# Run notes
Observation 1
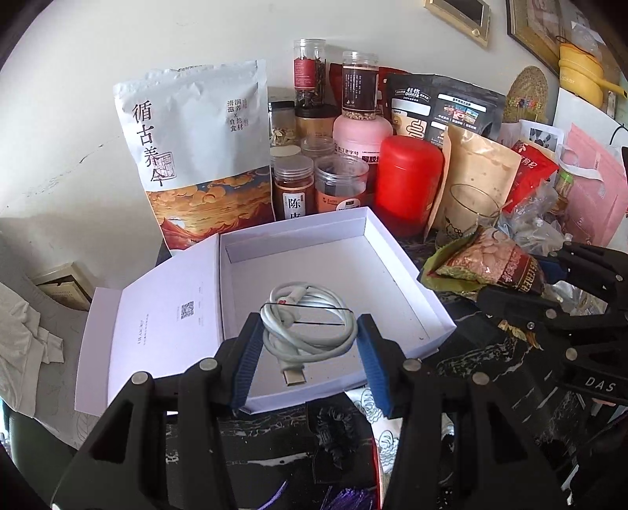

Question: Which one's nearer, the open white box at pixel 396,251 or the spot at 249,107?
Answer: The spot at 249,107

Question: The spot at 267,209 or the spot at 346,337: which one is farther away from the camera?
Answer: The spot at 267,209

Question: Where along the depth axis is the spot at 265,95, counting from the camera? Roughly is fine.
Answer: Around 24 centimeters

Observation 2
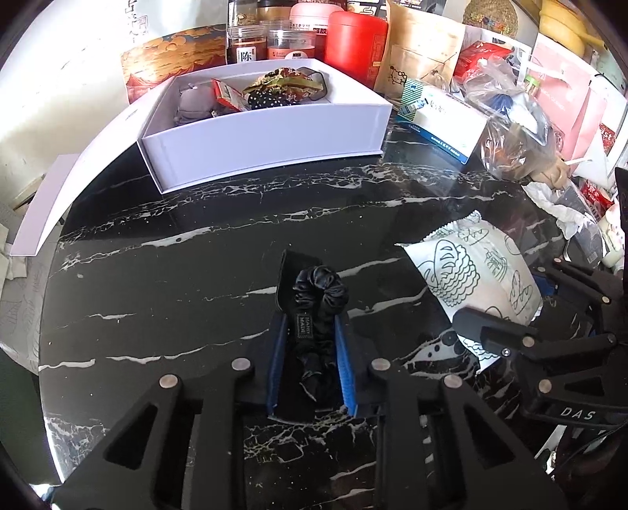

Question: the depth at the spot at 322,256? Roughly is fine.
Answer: Around 16 centimeters

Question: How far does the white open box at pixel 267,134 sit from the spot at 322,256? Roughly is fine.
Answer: Around 11 centimeters

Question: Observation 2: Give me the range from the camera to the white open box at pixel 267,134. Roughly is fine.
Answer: Around 18 centimeters

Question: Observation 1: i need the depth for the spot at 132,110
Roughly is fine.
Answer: Around 20 centimeters

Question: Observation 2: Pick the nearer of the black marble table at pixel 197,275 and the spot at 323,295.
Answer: The spot at 323,295

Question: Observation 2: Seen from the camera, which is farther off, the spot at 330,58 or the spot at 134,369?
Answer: The spot at 330,58

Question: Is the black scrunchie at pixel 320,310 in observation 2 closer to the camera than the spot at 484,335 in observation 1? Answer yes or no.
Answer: Yes

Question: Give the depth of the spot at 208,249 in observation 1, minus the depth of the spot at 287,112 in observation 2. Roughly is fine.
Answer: 13 centimeters

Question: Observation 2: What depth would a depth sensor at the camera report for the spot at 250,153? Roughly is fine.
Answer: Around 19 centimeters

